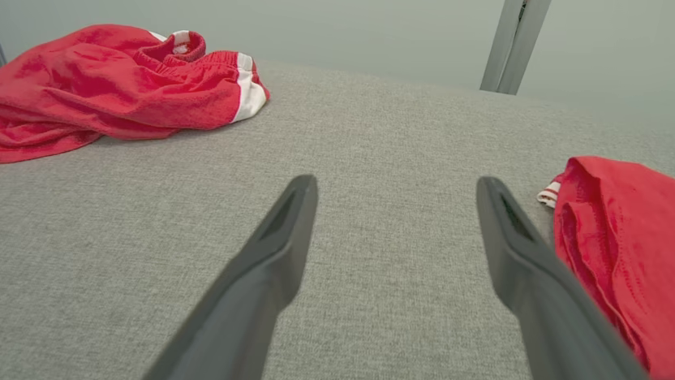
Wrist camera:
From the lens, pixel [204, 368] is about 62 mm away.
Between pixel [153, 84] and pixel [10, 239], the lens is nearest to pixel [10, 239].
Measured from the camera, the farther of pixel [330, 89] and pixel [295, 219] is pixel [330, 89].
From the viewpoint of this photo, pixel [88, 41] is 407 mm away.
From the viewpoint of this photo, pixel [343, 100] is 373 mm away.
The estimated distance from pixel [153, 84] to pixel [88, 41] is 167 mm.
